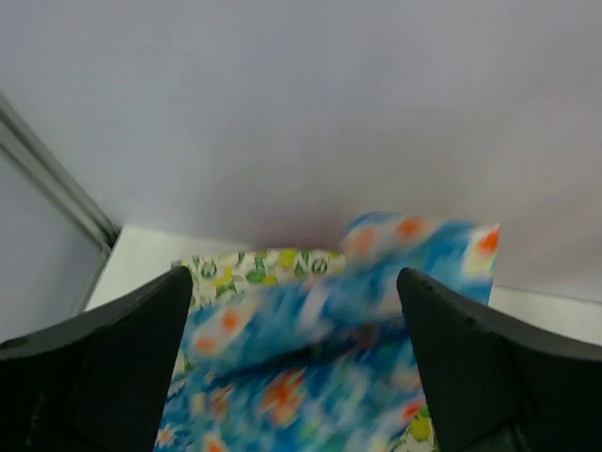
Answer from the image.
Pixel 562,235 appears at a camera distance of 39 centimetres.
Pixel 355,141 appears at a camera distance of 32 centimetres.
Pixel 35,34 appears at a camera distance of 28 centimetres.
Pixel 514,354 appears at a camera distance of 7 centimetres.
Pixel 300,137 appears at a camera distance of 33 centimetres.
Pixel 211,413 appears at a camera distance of 34 centimetres.
